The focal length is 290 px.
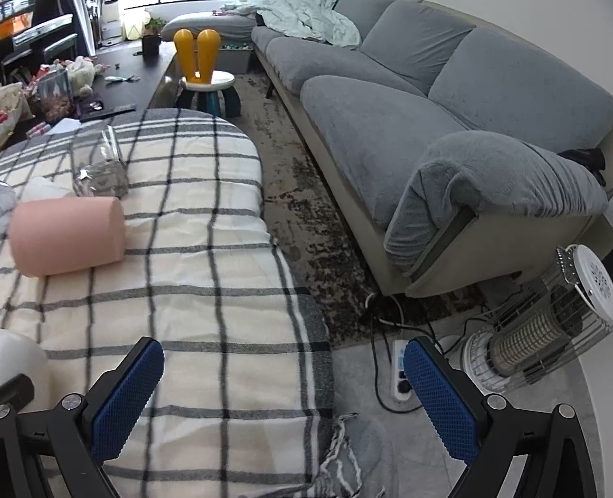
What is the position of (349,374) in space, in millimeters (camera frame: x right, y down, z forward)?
(113, 318, 696)

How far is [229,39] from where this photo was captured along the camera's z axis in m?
1.791

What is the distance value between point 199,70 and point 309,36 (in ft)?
2.385

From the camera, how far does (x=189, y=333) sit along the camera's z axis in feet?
0.683

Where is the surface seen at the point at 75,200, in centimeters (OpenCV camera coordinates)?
(-19.7, -4.4, 19.2)

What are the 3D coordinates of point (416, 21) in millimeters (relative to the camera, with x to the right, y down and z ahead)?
(602, -1185, 1107)

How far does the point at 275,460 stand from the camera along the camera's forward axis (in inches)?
6.39

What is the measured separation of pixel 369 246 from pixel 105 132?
610 millimetres

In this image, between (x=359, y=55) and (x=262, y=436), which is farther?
(x=359, y=55)

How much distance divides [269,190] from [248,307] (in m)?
0.886

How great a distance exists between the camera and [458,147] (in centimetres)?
35.7

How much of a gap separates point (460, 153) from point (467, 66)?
3.063 ft

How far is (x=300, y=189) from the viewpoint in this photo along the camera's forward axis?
3.633ft

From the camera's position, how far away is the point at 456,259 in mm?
483

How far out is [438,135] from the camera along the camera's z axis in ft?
2.417

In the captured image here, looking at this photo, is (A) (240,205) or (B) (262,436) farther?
(A) (240,205)

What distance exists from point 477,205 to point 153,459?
0.460 meters

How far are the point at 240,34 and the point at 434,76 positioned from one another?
1.521 metres

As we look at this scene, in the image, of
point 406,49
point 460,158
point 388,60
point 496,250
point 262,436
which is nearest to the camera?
point 262,436

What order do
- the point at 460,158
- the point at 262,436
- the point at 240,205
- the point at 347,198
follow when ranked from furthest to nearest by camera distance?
the point at 347,198 → the point at 460,158 → the point at 240,205 → the point at 262,436

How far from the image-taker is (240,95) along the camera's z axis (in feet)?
5.295

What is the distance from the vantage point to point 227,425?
0.561 feet

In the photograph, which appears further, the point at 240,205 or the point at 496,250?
the point at 496,250
